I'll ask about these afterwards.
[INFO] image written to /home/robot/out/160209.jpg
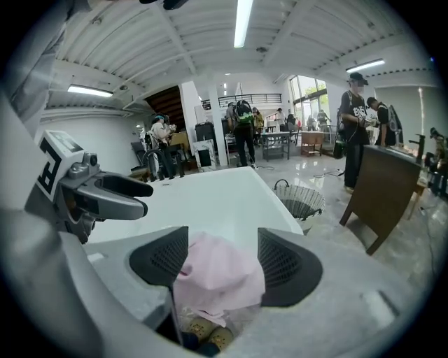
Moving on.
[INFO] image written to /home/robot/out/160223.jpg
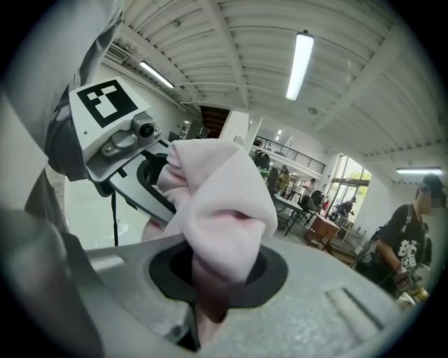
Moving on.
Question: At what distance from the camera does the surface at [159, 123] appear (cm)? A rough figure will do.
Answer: around 369 centimeters

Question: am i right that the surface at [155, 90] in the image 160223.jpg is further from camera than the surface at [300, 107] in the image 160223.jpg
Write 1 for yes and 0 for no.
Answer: 1

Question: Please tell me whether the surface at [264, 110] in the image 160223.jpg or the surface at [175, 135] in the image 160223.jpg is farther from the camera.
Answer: the surface at [175, 135] in the image 160223.jpg

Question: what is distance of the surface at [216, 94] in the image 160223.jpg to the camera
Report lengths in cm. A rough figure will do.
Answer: around 277 centimeters

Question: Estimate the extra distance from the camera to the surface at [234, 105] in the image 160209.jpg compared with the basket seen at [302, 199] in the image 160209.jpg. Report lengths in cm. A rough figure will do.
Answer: around 111 centimeters

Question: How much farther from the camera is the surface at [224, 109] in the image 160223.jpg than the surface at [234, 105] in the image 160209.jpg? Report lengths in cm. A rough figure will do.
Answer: 153 centimeters

